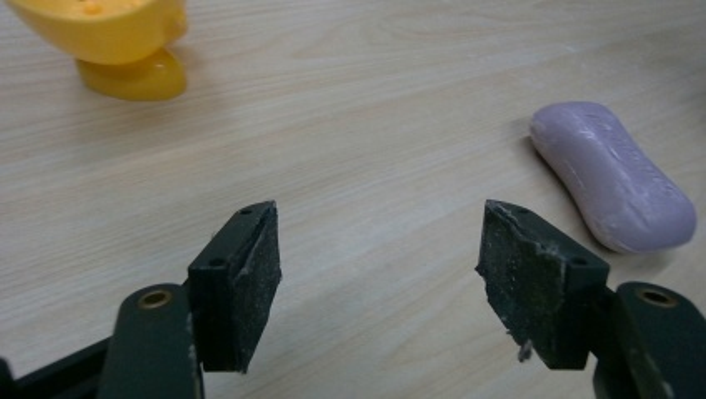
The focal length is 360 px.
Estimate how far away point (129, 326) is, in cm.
5.9
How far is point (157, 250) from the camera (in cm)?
13.9
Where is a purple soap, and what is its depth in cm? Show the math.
Position in the image: (611, 175)
Opposite edges: (545, 108), (669, 248)
Span in pixels = sqrt((669 - 545)^2 + (248 - 108)^2) = 187 px
Physical span ≈ 9.5 cm
Distance from the camera = focal length * physical span / span in pixels = 360 * 9.5 / 187 = 18.3 cm
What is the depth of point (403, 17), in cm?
27.9
